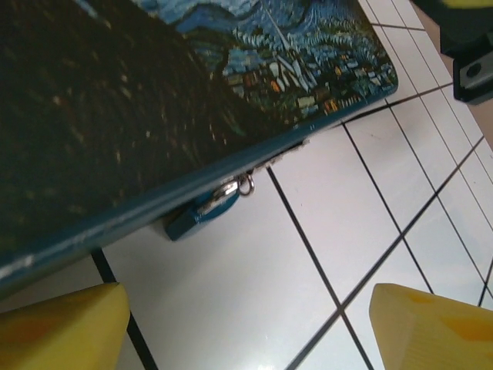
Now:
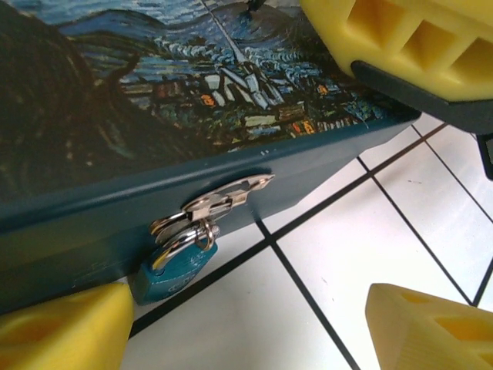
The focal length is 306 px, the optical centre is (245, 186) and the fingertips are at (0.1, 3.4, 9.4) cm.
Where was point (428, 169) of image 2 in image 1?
[388, 130]
